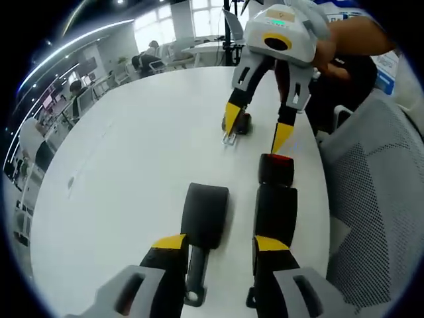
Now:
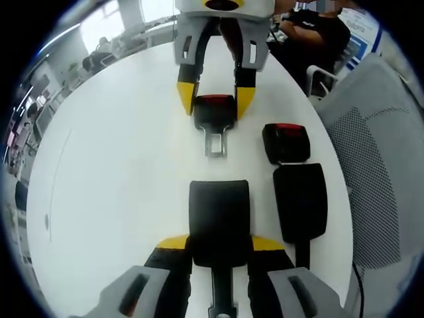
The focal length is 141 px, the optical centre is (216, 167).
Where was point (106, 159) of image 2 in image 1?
[142, 151]
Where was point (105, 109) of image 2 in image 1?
[149, 113]
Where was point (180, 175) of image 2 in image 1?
[193, 175]
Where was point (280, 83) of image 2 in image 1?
hidden
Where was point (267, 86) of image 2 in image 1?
hidden
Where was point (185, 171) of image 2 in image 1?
[197, 173]
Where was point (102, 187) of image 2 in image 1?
[133, 168]
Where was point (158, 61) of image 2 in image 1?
[199, 85]
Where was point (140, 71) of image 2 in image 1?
[183, 90]
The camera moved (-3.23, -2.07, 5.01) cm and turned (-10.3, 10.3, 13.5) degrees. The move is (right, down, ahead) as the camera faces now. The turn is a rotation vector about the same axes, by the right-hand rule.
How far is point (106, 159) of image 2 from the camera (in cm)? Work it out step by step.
Match in image 1: (142, 151)
Lens distortion: too large to triangulate
Estimated depth ≈ 15.7 cm
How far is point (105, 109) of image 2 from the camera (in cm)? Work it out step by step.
Match in image 1: (149, 113)
Lens distortion: too large to triangulate
Estimated depth ≈ 20.2 cm
